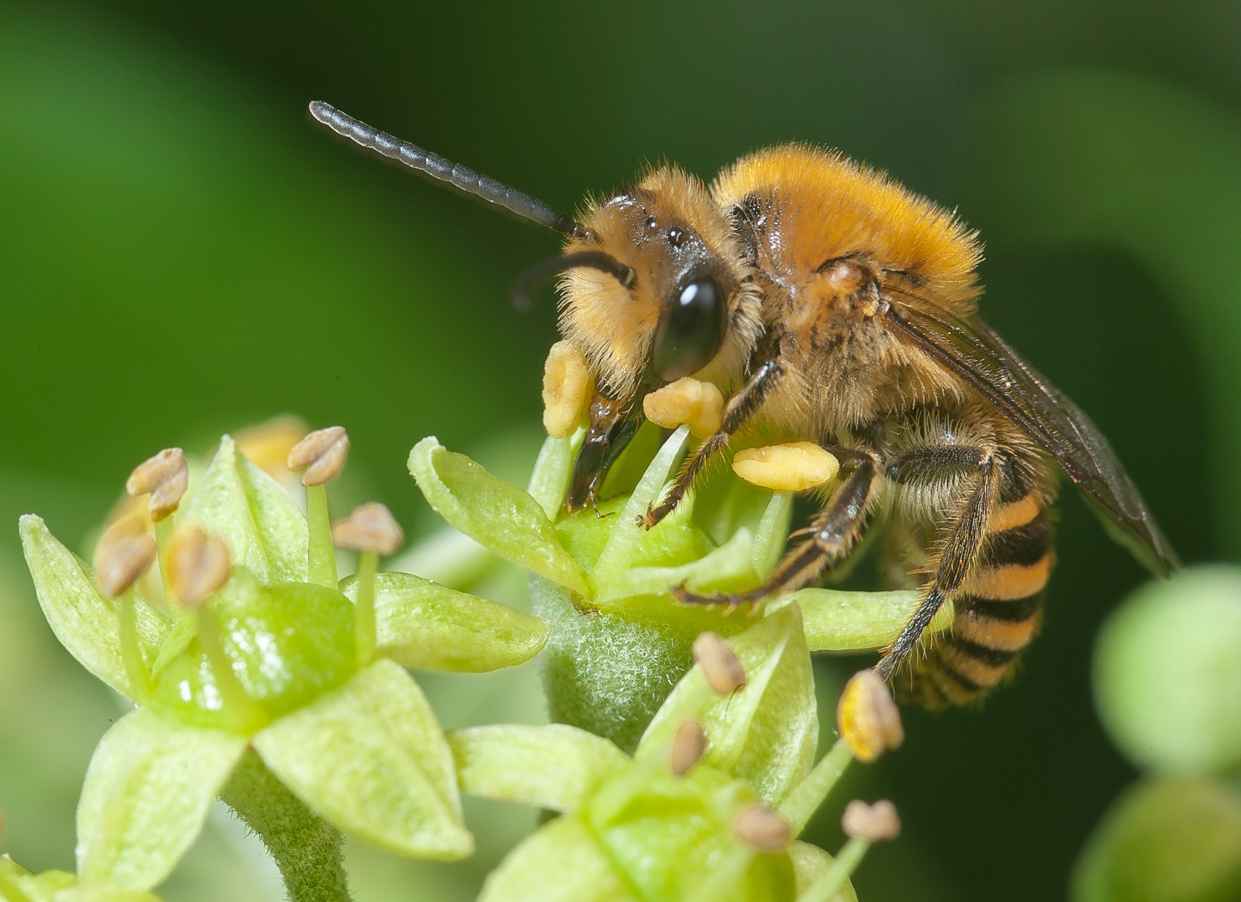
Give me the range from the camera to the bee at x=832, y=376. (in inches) 1.5 in.
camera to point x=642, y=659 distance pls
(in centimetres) 3.5 cm.
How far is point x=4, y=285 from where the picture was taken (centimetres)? 4.9 cm.
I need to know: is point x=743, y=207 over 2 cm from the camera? Yes.
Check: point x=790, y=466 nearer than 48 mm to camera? Yes.
